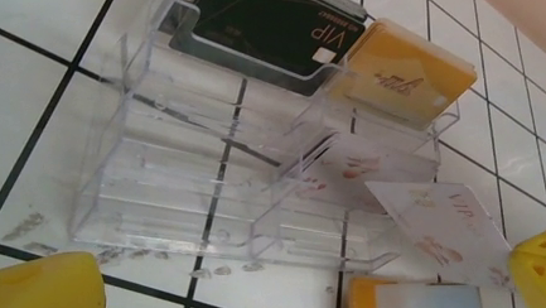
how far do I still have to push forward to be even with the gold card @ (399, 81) Looks like 19.6 cm.
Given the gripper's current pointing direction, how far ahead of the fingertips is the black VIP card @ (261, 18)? The black VIP card @ (261, 18): 15.9 cm.
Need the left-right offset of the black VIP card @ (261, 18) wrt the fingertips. 4.0 cm left.
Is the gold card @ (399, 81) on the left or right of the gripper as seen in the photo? Pretty sure it's right.
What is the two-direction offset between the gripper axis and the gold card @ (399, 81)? Move 3.1 cm right and 4.9 cm down.
